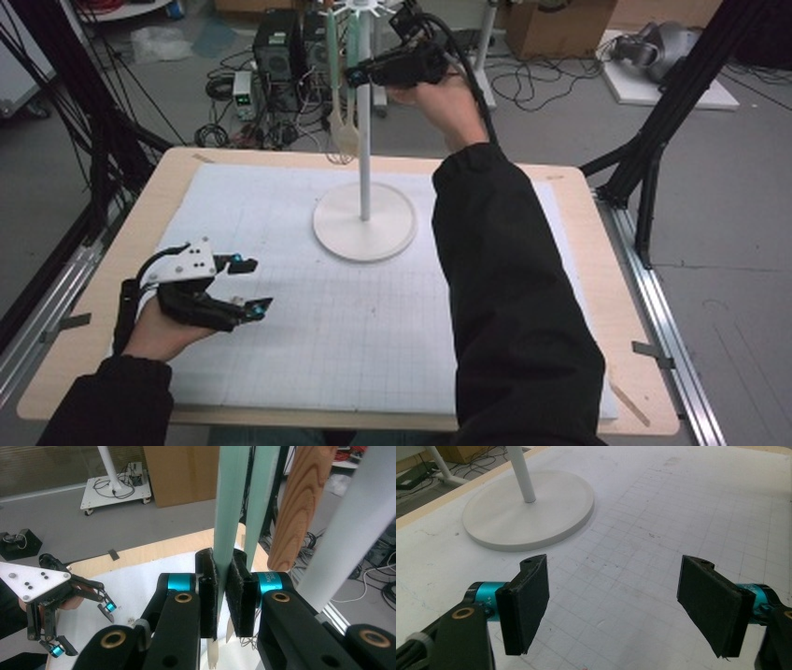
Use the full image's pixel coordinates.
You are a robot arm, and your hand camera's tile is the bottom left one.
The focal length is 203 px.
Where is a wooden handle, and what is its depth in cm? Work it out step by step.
Pixel: (299, 506)
Endpoints: (282, 501), (314, 511)
Apparent span = √((314 - 282)² + (511 - 501)²) = 34 px
Physical span ≈ 2.0 cm
Depth = focal length · physical span / apparent span = 203 · 2.0 / 34 = 11.9 cm
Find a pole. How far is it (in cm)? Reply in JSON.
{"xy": [355, 525], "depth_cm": 8.1}
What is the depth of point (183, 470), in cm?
177.6
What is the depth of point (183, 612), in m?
0.063
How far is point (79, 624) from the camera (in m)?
0.470
